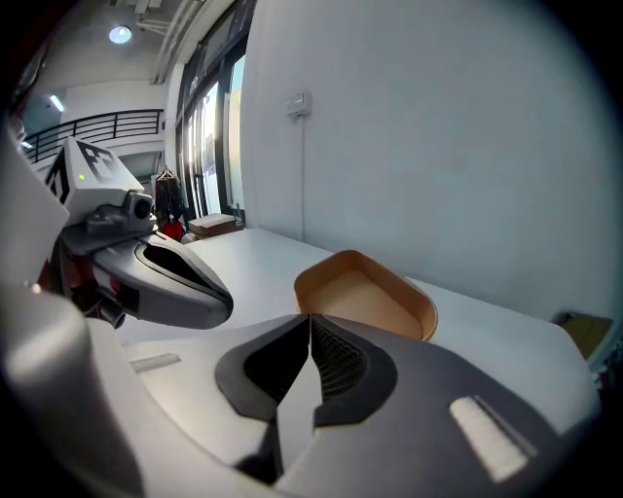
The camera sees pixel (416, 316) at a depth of 5.2 inches.
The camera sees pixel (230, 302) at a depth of 3.9 inches.
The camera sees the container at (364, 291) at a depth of 7.5 inches.
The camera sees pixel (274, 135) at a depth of 19.6 inches.
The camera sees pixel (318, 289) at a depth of 8.8 inches.
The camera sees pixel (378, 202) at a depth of 14.7 inches.
